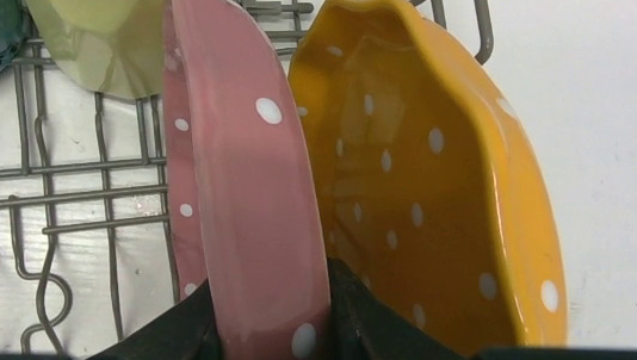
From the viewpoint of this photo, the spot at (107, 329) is 258 millimeters away.
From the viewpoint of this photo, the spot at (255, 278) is 95 millimeters away.
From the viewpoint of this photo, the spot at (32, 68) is 264 millimeters away.
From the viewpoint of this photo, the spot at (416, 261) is 167 millimeters away.
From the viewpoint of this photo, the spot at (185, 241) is 236 millimeters away.
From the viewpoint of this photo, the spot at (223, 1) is 124 millimeters away.
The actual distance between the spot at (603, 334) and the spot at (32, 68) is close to 383 millimeters.
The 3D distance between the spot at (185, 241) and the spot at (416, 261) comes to 116 millimeters.
